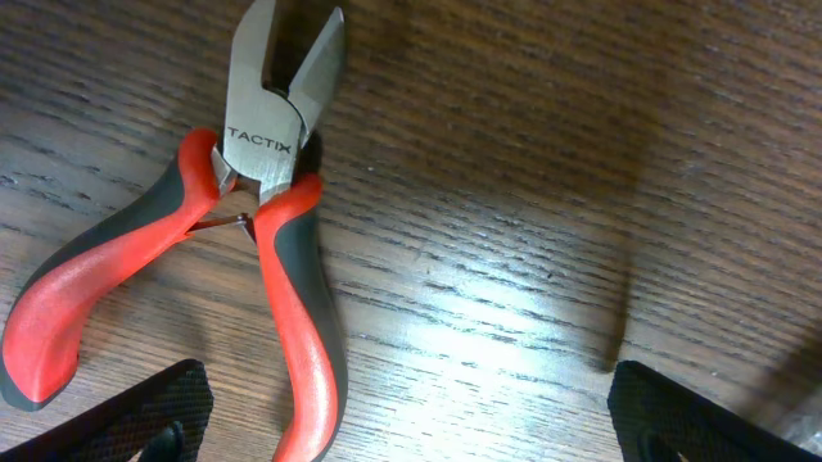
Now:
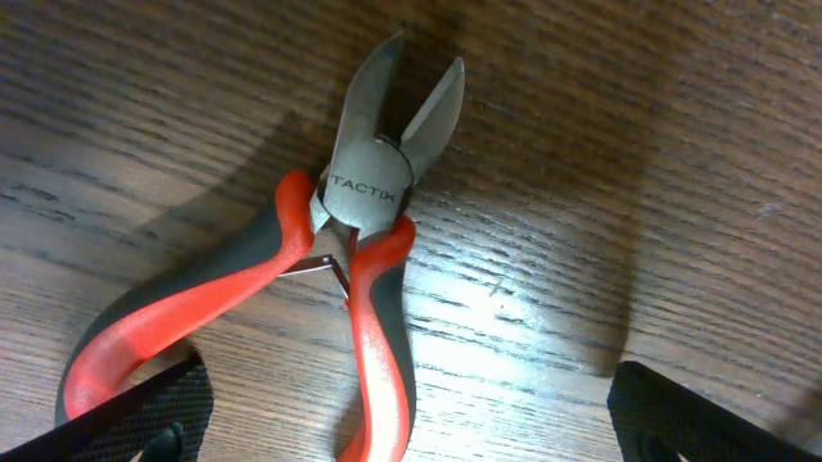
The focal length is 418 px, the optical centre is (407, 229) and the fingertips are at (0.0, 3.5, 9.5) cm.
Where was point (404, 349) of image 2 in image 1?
[327, 312]
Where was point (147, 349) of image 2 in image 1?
[76, 305]
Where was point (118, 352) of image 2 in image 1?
[50, 309]
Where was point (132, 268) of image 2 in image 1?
[67, 229]
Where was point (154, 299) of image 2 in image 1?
[76, 253]
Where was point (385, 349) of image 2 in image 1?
[302, 311]
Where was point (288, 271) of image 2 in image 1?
[200, 227]
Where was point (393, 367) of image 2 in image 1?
[312, 331]
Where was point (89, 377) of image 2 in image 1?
[25, 333]
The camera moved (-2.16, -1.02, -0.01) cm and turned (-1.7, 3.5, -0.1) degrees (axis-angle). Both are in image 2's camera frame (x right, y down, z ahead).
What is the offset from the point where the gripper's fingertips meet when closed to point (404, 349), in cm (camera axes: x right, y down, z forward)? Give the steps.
Same point in image 1: (327, 312)
Lens distortion: small
Without the rotation = (327, 312) rotated by (1.7, -3.5, 0.1) degrees = (301, 300)
Shift in x = 301 - 404 = -103 px
Pixels from centre = 301 - 407 = -106 px
Depth = (focal length × move right - pixels from centre × move ahead) / shift = (418 × (-2.16) - (-106) × (-0.01)) / (-103) = (-902.88 - 1.06) / (-103) = -903.94 / (-103) = 8.8 cm
Right of the camera = (x - centre x) × depth / focal length = (404 - 407) × 8.8 / 418 = -0.1 cm
Down from the camera = (y - centre y) × depth / focal length = (349 - 229) × 8.8 / 418 = 2.5 cm
From the fingertips = (right, down, depth) - fingertips = (-0.1, 2.5, 8.8) - (0.0, 3.5, 9.5) = (-0.1, -1.0, -0.7) cm
Between the fingers? maybe
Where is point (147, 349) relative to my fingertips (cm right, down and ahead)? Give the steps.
Same point in image 1: (76, 305)
Lens distortion: small
Without the rotation = (76, 305) rotated by (1.7, -3.5, 0.1) degrees = (34, 295)
Shift in x = 34 - 147 = -113 px
Pixels from centre = 34 - 407 = -373 px
Depth = (focal length × move right - pixels from centre × move ahead) / shift = (418 × (-2.16) - (-373) × (-0.01)) / (-113) = (-902.88 - 3.73) / (-113) = -906.61 / (-113) = 8.0 cm
Right of the camera = (x - centre x) × depth / focal length = (147 - 407) × 8.0 / 418 = -5.0 cm
Down from the camera = (y - centre y) × depth / focal length = (349 - 229) × 8.0 / 418 = 2.3 cm
From the fingertips = (right, down, depth) - fingertips = (-5.0, 2.3, 8.0) - (0.0, 3.5, 9.5) = (-5.0, -1.2, -1.5) cm
Between the fingers? no
